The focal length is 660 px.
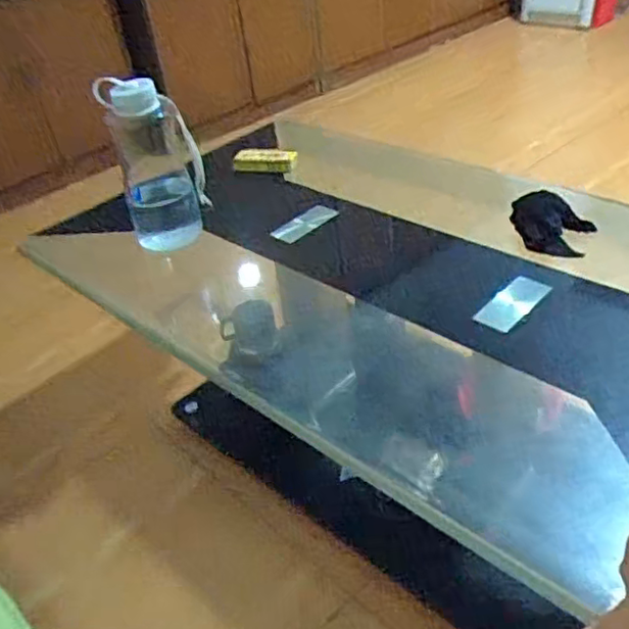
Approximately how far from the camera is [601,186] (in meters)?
2.29

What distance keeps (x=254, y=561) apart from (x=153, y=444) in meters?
0.34

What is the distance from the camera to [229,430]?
133.7cm

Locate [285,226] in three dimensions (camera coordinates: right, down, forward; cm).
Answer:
(-5.2, -15.7, 117.9)

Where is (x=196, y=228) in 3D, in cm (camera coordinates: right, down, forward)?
(-20.6, -15.1, 116.2)

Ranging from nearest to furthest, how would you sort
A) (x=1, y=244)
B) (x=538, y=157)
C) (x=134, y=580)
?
1. (x=134, y=580)
2. (x=1, y=244)
3. (x=538, y=157)

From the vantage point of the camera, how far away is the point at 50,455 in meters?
1.35

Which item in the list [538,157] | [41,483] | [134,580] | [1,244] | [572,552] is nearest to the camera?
[572,552]

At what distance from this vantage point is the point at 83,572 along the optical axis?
1.17 m

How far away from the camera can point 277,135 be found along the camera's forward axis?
1.47 meters

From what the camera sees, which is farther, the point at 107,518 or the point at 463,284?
the point at 107,518

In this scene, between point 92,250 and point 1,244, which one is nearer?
point 92,250

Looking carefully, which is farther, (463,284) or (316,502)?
(316,502)

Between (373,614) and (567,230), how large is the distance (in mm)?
672

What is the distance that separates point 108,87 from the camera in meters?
1.01

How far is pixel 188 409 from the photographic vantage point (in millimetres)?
1384

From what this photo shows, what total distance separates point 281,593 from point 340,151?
87.6cm

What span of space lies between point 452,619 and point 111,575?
58.9cm

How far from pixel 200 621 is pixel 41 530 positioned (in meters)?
0.37

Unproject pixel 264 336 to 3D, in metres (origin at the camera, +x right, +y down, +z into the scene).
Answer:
(-0.082, 0.037, 1.107)

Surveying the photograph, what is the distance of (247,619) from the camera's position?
106.7 centimetres

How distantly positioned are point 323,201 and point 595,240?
464mm

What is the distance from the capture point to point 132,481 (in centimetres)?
130.0
